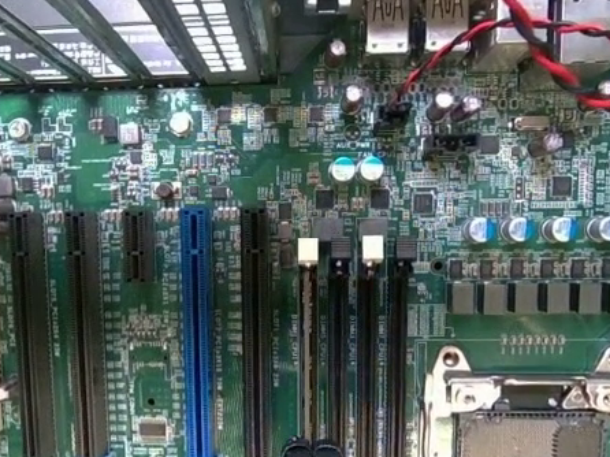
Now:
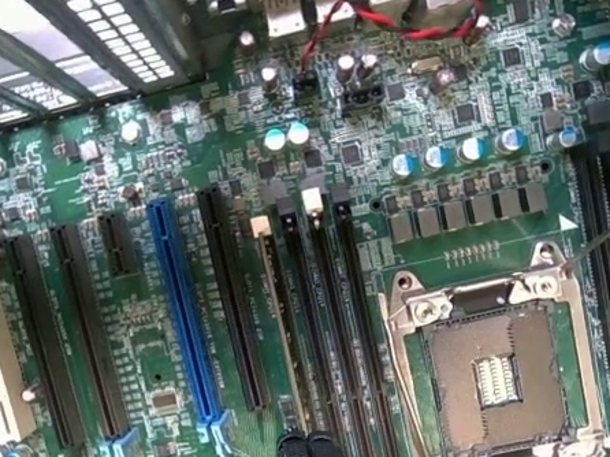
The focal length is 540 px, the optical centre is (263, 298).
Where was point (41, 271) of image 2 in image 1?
[45, 256]
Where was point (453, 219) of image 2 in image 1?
[522, 302]
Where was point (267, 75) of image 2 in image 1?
[352, 95]
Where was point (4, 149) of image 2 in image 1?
[33, 111]
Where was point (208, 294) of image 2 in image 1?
[228, 324]
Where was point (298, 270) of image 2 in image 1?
[336, 319]
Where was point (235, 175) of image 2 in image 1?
[288, 198]
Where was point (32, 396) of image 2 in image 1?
[4, 394]
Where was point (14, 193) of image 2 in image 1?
[33, 162]
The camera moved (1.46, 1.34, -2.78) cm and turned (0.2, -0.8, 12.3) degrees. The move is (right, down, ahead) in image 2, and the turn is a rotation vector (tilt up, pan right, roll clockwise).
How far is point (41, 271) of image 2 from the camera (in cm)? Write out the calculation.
Same point in image 1: (45, 256)
Lens distortion: small
With the camera's turn undone = (45, 256) rotated by (-0.2, 0.8, -12.3) degrees = (50, 304)
Parallax in y = 304 - 271 = 33 px
Pixels from centre = 304 - 298 = 6 px
Depth = (focal length × move down - pixels from centre × move ahead) / parallax = (540 × 1.34 - 6 × (-2.78)) / 33 = (723.6 - (-16.68)) / 33 = 740.28 / 33 = 22.4 cm
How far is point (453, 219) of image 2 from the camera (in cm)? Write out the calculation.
Same point in image 1: (522, 302)
Lens distortion: small
With the camera's turn undone = (522, 302) rotated by (-0.2, 0.8, -12.3) degrees = (526, 247)
Parallax in x = 526 - 453 = 73 px
Pixels from centre = 526 - 263 = 263 px
Depth = (focal length × move right - pixels from centre × move ahead) / parallax = (540 × 1.46 - 263 × (-2.78)) / 73 = (788.4 - (-731.14)) / 73 = 1519.54 / 73 = 20.8 cm
